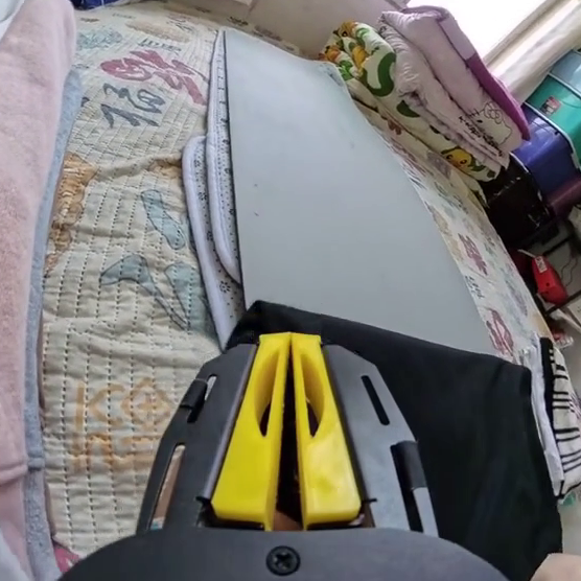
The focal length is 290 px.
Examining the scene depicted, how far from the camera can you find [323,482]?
0.06 m

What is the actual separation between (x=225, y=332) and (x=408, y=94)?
1.14 metres

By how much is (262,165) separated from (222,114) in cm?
13.2

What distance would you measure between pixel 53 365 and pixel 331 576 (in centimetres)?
18.5

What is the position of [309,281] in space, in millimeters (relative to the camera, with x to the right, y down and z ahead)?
(17, -8, 263)

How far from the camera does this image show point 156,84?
36.2 cm

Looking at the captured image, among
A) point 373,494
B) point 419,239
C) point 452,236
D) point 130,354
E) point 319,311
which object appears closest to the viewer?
point 373,494

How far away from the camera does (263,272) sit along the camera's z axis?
0.24 m

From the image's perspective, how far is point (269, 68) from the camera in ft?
2.13

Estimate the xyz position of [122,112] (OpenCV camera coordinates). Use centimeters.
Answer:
(-20.7, -23.1, 30.0)

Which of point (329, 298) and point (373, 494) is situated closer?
point (373, 494)

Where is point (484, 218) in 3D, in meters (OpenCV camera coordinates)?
(0.896, -0.357, 1.184)

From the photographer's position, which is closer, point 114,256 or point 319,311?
point 114,256

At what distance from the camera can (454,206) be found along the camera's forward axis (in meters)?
0.86

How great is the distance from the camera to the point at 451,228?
0.70m

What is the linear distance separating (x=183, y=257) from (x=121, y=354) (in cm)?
9.7

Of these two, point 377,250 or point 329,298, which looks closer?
point 329,298

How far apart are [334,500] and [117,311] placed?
0.606 feet

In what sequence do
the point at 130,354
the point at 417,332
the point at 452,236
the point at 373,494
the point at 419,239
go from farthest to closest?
the point at 452,236, the point at 419,239, the point at 417,332, the point at 130,354, the point at 373,494

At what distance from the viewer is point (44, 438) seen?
4.63 inches

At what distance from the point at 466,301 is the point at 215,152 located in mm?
452

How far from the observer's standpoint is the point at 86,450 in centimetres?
12.6

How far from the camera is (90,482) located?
11.9 centimetres
